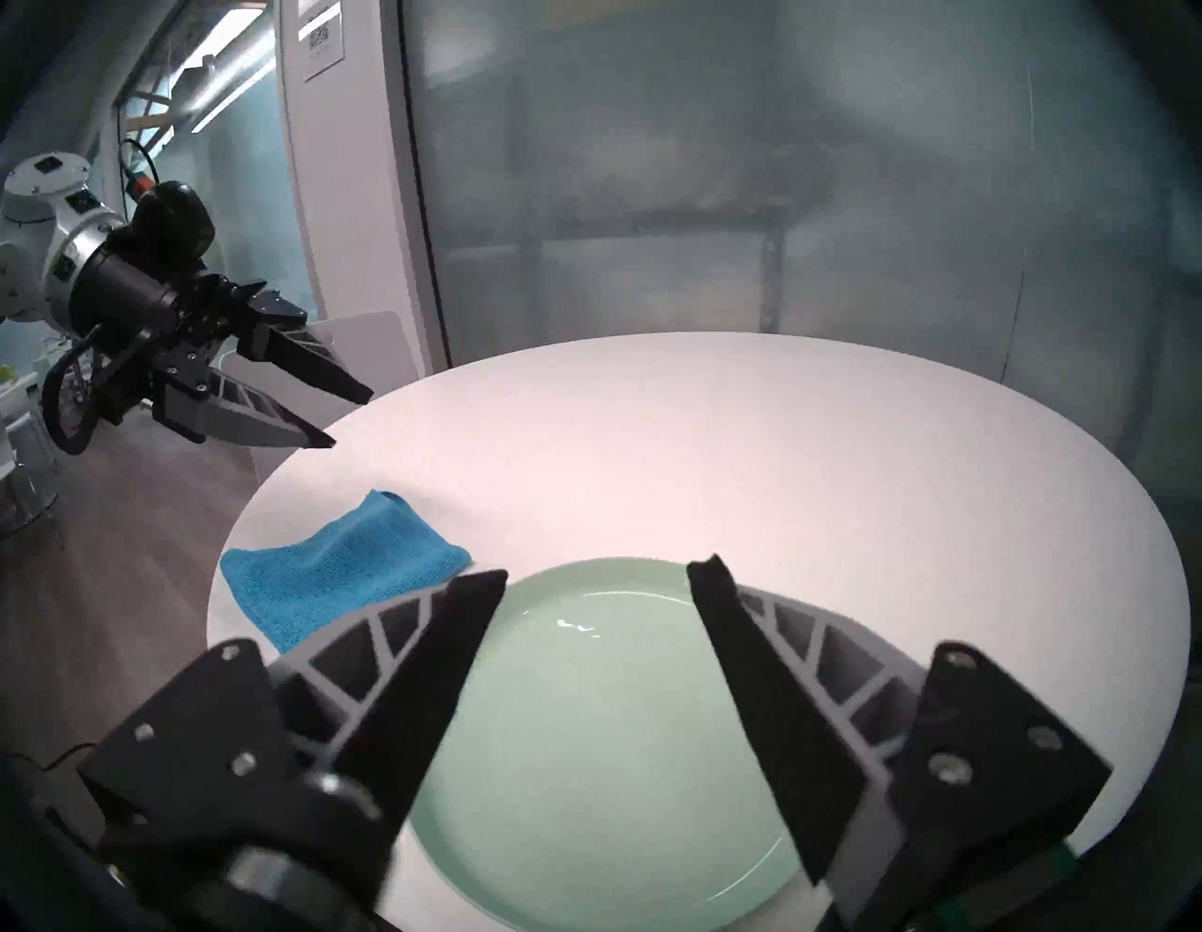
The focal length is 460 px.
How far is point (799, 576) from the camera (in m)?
0.273
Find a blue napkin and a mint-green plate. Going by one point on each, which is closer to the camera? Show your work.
Blue napkin: pixel (373, 555), depth ≈ 30.1 cm
Mint-green plate: pixel (594, 794), depth ≈ 17.0 cm
Depths: 17.0 < 30.1
Closer: mint-green plate
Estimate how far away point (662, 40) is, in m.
0.762
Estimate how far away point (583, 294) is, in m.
1.090
